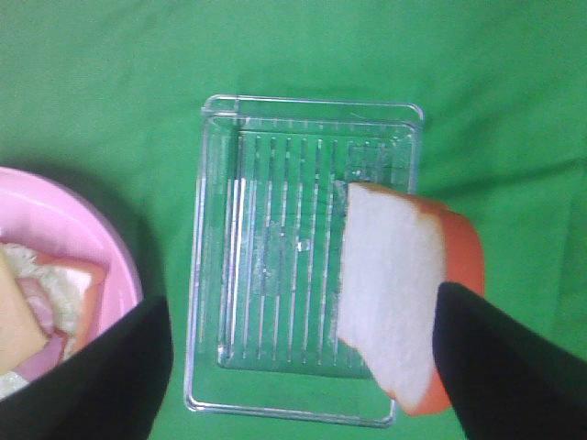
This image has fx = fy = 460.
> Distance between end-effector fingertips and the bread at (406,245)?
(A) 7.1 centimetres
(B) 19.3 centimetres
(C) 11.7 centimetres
(C)
